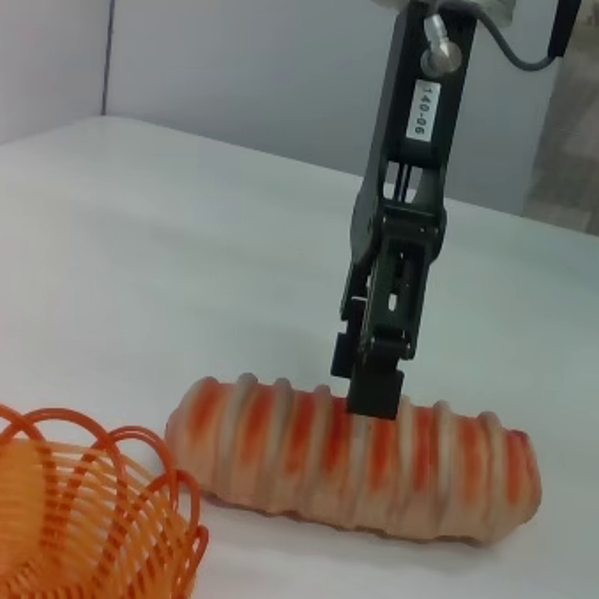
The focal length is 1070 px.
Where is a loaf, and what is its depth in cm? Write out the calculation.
Pixel: (428, 474)
Edges: (167, 433), (540, 488)
Size in the image = √((540 - 167)² + (488 - 433)²) = 377 px
Actual size ≈ 15.1 cm
Depth = focal length × actual size / size in the image = 1070 × 15.1 / 377 = 42.9 cm
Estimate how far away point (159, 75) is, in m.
0.918
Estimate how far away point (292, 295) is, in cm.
63.1
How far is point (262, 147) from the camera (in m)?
0.957
